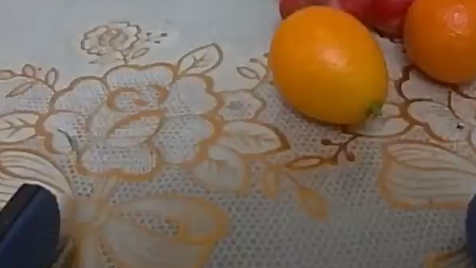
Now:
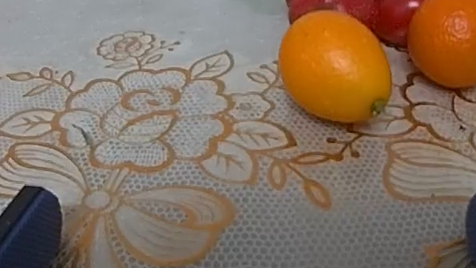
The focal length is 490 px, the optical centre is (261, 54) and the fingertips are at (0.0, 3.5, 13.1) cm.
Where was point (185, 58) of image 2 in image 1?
[172, 51]
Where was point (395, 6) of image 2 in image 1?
out of view
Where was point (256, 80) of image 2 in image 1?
[246, 75]
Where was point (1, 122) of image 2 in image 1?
out of view
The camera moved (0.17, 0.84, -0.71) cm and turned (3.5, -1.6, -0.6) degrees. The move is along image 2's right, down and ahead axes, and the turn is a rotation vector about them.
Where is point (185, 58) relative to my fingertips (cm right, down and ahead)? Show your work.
In image 1: (172, 51)
Lens distortion: small
Corrected for the turn = (172, 51) rotated by (-3.5, 1.6, 0.6) degrees = (186, 80)
Disparity in y = 80 − 58 = 22 px
Pixels from centre = 80 − 54 = 26 px
Depth = (focal length × move down − pixels from centre × move ahead) / disparity = (490 × 0.84 − 26 × (-0.71)) / 22 = (411.6 − (-18.46)) / 22 = 430.06 / 22 = 19.5 cm
Right of the camera = (x − centre x) × depth / focal length = (185 − 261) × 19.5 / 490 = -3.0 cm
Down from the camera = (y − centre y) × depth / focal length = (58 − 54) × 19.5 / 490 = 0.2 cm
Offset = (right, down, depth) − fingertips = (-3.0, 0.2, 19.5) − (0.0, 3.5, 13.1) = (-3.0, -3.3, 6.4) cm
Would the fingertips close on that exact spot? no
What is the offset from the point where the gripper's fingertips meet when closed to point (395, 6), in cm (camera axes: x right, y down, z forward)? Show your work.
In image 1: out of view, so can't triangulate
Depth ≈ 18.5 cm
Right of the camera ≈ 5.2 cm
Down from the camera ≈ -1.9 cm
Offset = (right, down, depth) − fingertips = (5.2, -1.9, 18.5) − (0.0, 3.5, 13.1) = (5.2, -5.4, 5.4) cm
Would the fingertips close on that exact spot? no
